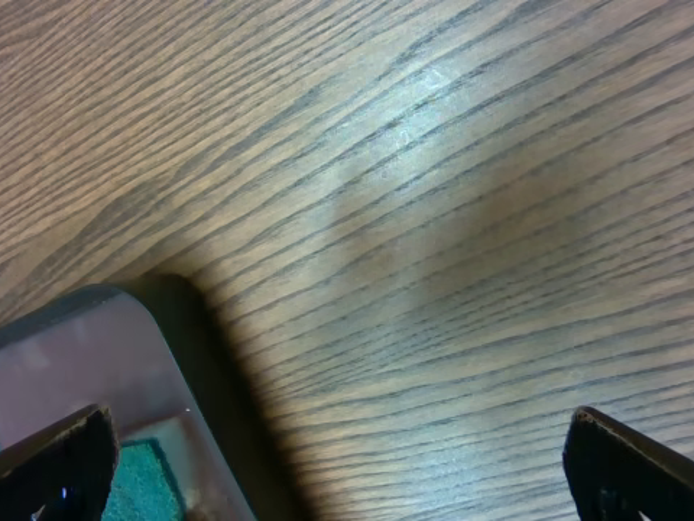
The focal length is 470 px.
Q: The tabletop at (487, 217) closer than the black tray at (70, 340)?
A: Yes
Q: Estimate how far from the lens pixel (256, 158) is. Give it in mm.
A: 196 millimeters
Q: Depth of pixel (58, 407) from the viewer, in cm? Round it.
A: 25 centimeters
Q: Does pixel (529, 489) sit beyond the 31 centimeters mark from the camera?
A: No
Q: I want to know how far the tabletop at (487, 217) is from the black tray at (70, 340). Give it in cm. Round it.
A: 21 centimeters
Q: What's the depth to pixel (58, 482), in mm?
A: 76 millimeters
